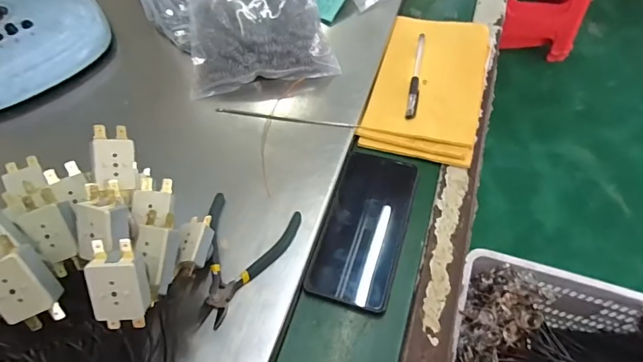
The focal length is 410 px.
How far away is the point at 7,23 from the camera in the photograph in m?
0.508

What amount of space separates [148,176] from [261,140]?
12.3 cm

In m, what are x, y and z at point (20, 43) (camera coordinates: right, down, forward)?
(-0.368, -0.168, 0.499)

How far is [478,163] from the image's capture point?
17.70 inches

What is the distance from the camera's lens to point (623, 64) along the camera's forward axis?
5.476ft

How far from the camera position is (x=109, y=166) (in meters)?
0.293

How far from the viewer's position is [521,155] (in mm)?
1332

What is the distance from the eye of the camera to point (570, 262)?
115.9cm

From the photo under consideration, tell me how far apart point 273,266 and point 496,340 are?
0.481m

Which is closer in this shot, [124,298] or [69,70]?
[124,298]

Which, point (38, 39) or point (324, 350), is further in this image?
point (38, 39)

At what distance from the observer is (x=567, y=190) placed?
1255 millimetres

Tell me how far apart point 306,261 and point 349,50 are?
0.297 meters

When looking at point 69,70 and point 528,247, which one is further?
point 528,247

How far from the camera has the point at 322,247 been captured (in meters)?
0.392

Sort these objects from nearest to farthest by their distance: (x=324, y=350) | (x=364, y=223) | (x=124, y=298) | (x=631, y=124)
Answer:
1. (x=124, y=298)
2. (x=324, y=350)
3. (x=364, y=223)
4. (x=631, y=124)

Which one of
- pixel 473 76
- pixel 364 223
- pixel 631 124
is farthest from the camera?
pixel 631 124

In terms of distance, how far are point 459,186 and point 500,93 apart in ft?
4.078

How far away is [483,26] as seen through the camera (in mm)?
548

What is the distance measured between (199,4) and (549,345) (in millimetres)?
743

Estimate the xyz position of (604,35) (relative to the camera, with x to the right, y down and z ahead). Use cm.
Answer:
(121.9, -62.5, 175.9)

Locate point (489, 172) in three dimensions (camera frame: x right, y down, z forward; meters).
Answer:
(0.550, -0.027, 1.332)

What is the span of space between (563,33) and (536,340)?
4.364 feet
